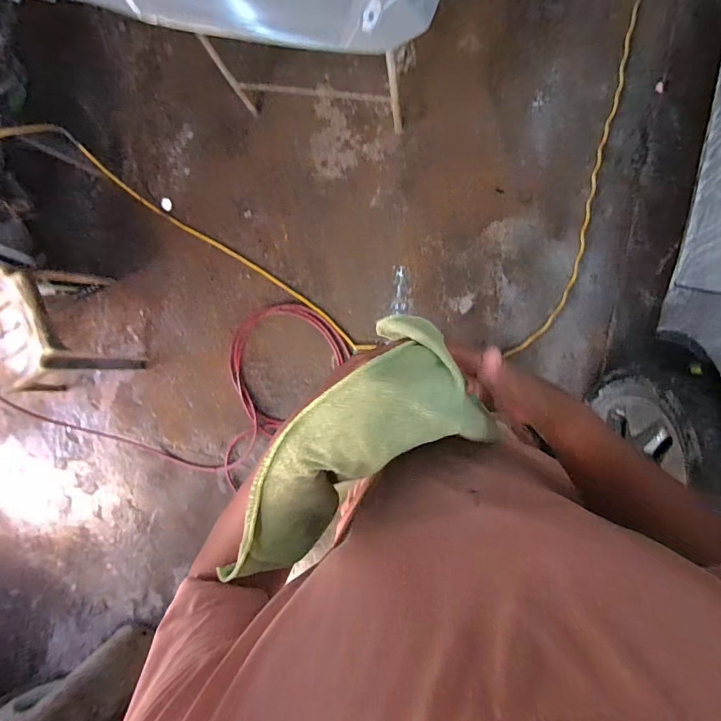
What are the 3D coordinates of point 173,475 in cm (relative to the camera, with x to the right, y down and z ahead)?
(-76.9, 47.5, 166.4)

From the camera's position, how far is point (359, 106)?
1.57 m

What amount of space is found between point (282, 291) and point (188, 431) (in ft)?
2.30

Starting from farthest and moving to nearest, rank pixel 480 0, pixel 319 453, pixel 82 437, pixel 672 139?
pixel 82 437, pixel 480 0, pixel 672 139, pixel 319 453

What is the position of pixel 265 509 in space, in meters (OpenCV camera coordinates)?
(-0.084, 0.133, 0.359)

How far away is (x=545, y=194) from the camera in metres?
1.46

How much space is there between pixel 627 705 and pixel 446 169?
1.73 metres

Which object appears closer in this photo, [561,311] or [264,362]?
[561,311]

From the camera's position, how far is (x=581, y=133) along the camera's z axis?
145.2cm

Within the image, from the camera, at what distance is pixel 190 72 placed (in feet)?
5.28

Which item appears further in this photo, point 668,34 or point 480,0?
point 480,0

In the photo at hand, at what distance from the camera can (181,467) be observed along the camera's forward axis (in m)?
1.63

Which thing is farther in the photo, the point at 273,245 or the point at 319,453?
the point at 273,245

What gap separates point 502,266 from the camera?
4.809 feet

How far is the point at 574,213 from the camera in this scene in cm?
143.7

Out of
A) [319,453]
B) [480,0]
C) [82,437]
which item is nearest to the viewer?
[319,453]

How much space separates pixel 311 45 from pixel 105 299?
1.43 m

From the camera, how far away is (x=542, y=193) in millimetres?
1460

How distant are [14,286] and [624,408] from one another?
1.90 metres

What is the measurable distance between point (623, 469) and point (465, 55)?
182.8cm

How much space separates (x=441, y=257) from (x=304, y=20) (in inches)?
36.34

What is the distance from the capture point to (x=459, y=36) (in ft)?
5.26

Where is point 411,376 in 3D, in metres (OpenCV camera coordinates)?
(0.039, 0.012, 0.307)
